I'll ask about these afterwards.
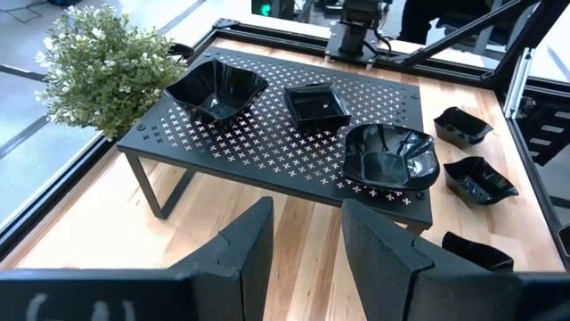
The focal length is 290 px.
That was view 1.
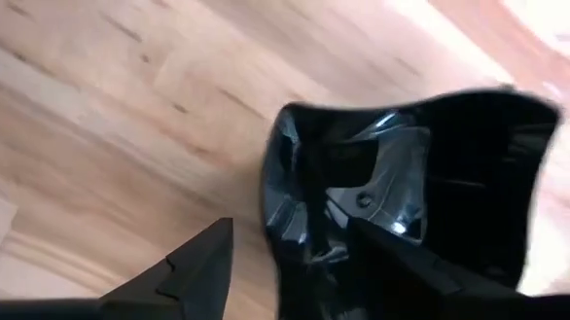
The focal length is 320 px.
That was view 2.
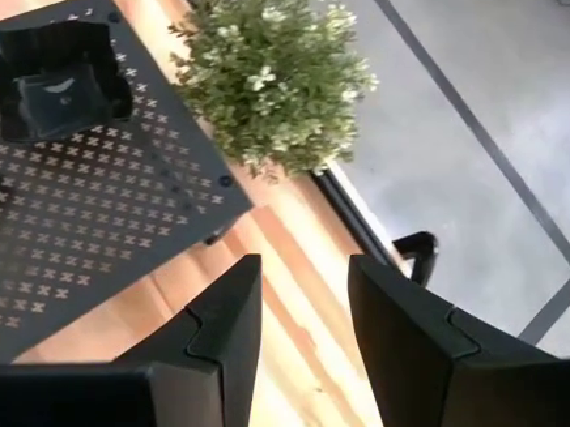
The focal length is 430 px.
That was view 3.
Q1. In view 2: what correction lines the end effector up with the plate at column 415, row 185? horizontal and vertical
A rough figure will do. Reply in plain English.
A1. For the TCP to aim directly at the plate at column 415, row 185, the required in-plane correction is 5cm to the right and 1cm up.

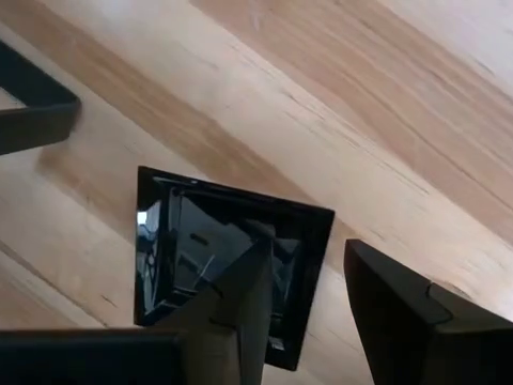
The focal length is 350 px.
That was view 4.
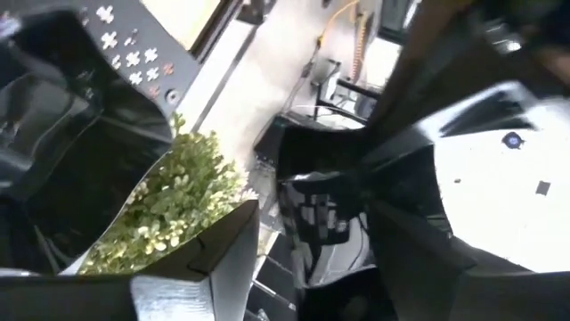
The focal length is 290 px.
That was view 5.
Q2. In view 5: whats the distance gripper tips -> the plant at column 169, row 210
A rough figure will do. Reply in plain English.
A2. The distance separating the plant at column 169, row 210 from the fingertips is 15cm.

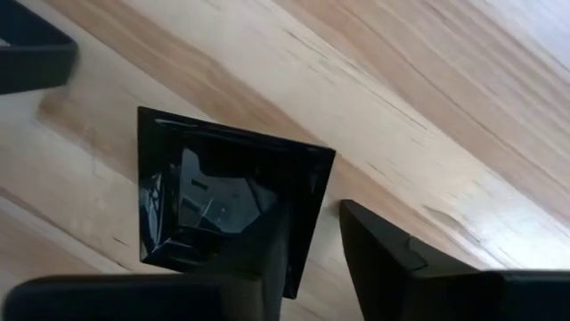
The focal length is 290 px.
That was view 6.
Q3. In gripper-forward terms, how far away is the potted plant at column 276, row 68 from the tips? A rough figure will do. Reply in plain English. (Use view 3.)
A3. The forward offset of the potted plant at column 276, row 68 from the gripper's fingertips along the approach axis is 27cm.

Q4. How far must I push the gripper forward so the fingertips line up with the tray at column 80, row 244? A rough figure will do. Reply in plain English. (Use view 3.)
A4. In the gripper's forward direction, the gap from the tips to the tray at column 80, row 244 measures 17cm.

